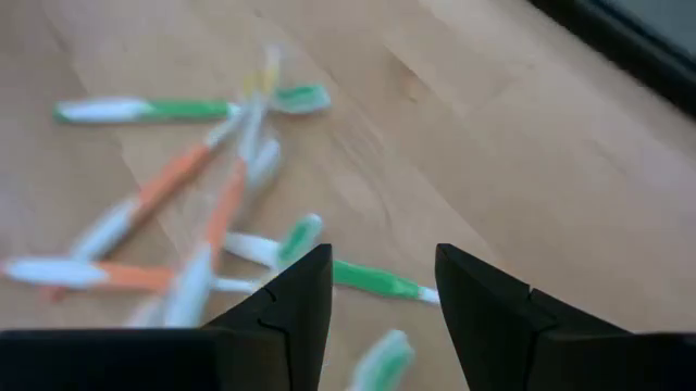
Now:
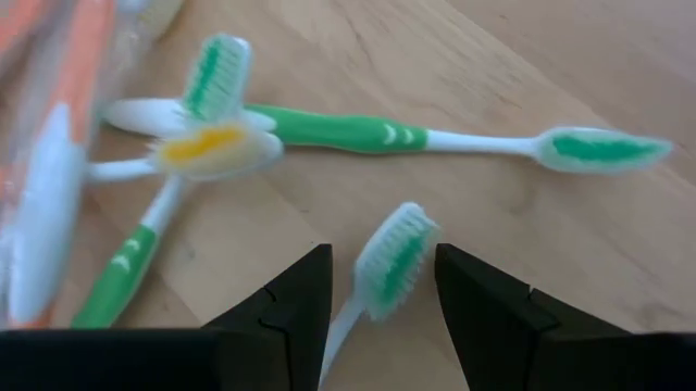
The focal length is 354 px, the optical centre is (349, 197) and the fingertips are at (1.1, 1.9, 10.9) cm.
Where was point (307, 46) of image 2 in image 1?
[354, 213]
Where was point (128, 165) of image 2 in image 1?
[238, 283]
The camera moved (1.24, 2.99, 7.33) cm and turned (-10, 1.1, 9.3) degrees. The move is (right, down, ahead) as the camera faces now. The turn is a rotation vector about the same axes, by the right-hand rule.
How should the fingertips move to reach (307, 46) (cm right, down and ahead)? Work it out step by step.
Match in image 1: (354, 213)
Lens distortion: small
Corrected for the turn = (354, 213) rotated by (10, -1.1, -9.3) degrees = (345, 151)
Disparity in y = 151 − 46 = 105 px
Pixels from centre = 151 − 197 = -46 px
Depth = (focal length × move down − pixels from centre × move ahead) ÷ disparity = (354 × 2.99 − (-46) × 7.33) ÷ 105 = (1058.46 − (-337.18)) ÷ 105 = 1395.64 ÷ 105 = 13.3 cm
Right of the camera = (x − centre x) × depth ÷ focal length = (307 − 349) × 13.3 ÷ 354 = -1.6 cm
Down from the camera = (y − centre y) × depth ÷ focal length = (46 − 197) × 13.3 ÷ 354 = -5.7 cm
Offset = (right, down, depth) − fingertips = (-1.6, -5.7, 13.3) − (1.1, 1.9, 10.9) = (-2.7, -7.6, 2.4) cm
Between the fingers? no
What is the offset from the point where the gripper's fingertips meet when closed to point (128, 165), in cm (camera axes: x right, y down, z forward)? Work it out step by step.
Match in image 1: (238, 283)
Lens distortion: small
Corrected for the turn = (238, 283) rotated by (10, -1.1, -9.3) degrees = (244, 237)
Disparity in x = 244 − 128 = 116 px
Pixels from centre = 244 − 349 = -105 px
Depth = (focal length × move right − pixels from centre × move ahead) ÷ disparity = (354 × 1.24 − (-105) × 7.33) ÷ 116 = (438.96 − (-769.65)) ÷ 116 = 1208.61 ÷ 116 = 10.4 cm
Right of the camera = (x − centre x) × depth ÷ focal length = (128 − 349) × 10.4 ÷ 354 = -6.5 cm
Down from the camera = (y − centre y) × depth ÷ focal length = (165 − 197) × 10.4 ÷ 354 = -0.9 cm
Offset = (right, down, depth) − fingertips = (-6.5, -0.9, 10.4) − (1.1, 1.9, 10.9) = (-7.6, -2.8, -0.5) cm
Between the fingers? no
